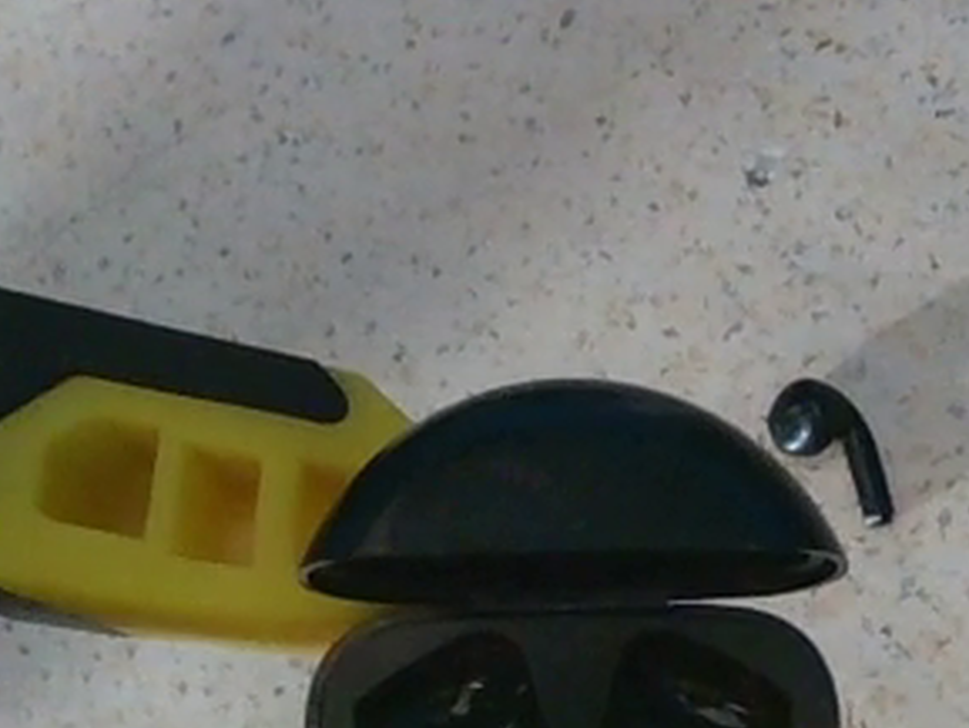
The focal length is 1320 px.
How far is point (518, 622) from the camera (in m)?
0.12
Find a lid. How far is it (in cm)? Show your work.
Position in the image: (575, 498)
Opposite edges: (341, 501), (804, 489)
Size in the image = √((804 - 341)² + (501 - 489)²) = 463 px
Actual size ≈ 3.9 cm
Depth = focal length × actual size / size in the image = 1320 × 3.9 / 463 = 11.1 cm
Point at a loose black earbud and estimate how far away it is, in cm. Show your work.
Position in the image: (846, 421)
Opposite edges: (777, 395), (888, 482)
Size in the image = √((888 - 777)² + (482 - 395)²) = 141 px
Actual size ≈ 2.7 cm
Depth = focal length × actual size / size in the image = 1320 × 2.7 / 141 = 25.3 cm
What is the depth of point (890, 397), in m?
0.26
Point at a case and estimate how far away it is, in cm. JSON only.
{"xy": [725, 716], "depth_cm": 11.7}
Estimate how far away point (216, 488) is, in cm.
12.4
